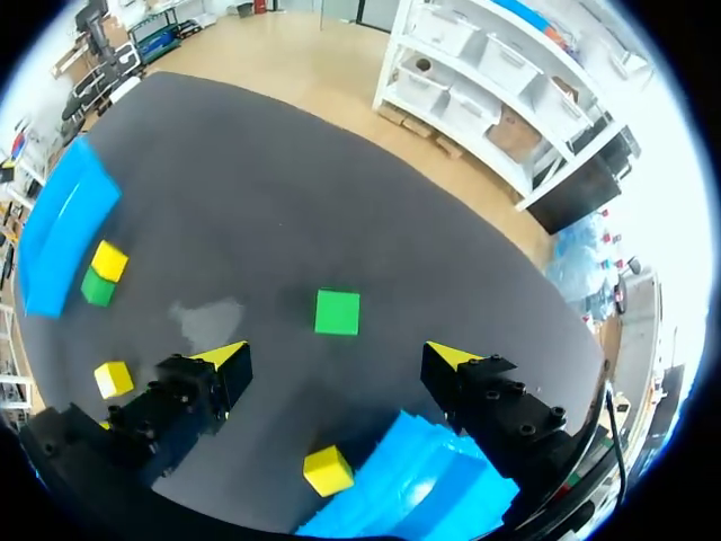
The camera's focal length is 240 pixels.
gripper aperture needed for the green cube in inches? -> 1.2 inches.
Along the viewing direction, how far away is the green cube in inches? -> 6.3 inches.
